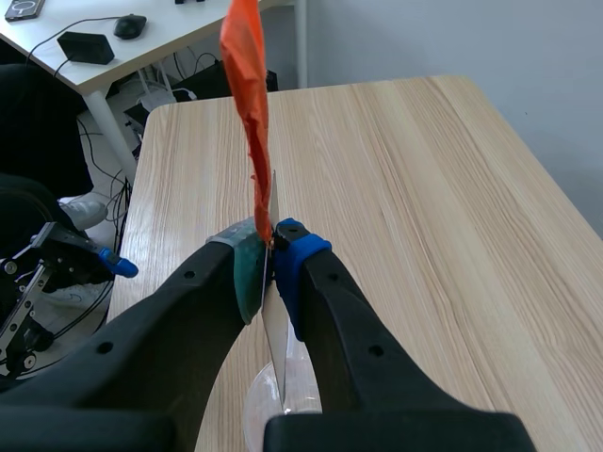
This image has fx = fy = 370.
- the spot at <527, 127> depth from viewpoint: 90.4 centimetres
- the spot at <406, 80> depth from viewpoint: 70.2 centimetres
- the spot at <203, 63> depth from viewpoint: 141.3 centimetres
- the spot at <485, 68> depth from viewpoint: 90.4 centimetres
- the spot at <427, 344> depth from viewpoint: 38.6 centimetres
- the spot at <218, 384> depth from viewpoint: 36.8 centimetres
